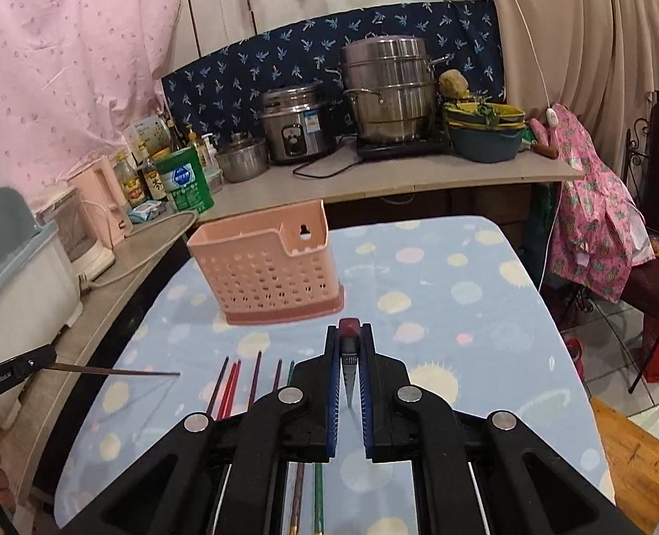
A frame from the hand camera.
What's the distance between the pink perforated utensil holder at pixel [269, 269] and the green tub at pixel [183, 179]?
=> approximately 519 millimeters
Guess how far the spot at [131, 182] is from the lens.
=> approximately 940 millimeters
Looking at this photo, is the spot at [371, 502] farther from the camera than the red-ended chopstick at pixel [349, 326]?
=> yes
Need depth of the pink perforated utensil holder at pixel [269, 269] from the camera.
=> approximately 389 millimeters
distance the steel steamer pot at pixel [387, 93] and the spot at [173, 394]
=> approximately 832 millimeters
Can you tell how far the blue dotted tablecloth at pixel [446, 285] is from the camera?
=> approximately 417 millimeters
